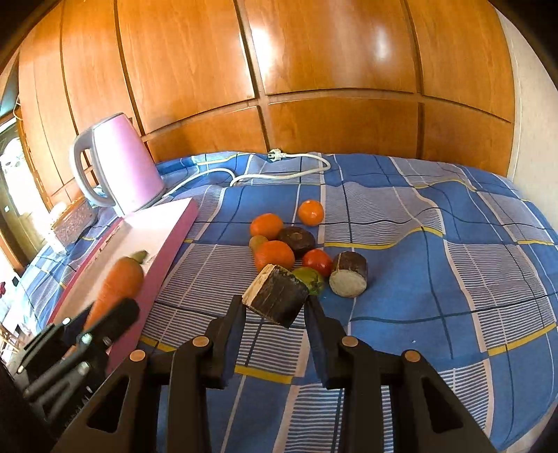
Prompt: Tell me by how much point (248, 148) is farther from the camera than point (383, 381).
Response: 45.8 cm

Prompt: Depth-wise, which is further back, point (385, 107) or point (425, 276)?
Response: Point (385, 107)

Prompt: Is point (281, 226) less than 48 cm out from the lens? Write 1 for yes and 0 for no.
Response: 1

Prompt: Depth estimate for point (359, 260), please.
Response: 18.6 cm

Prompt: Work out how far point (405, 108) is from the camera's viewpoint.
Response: 36.6 cm

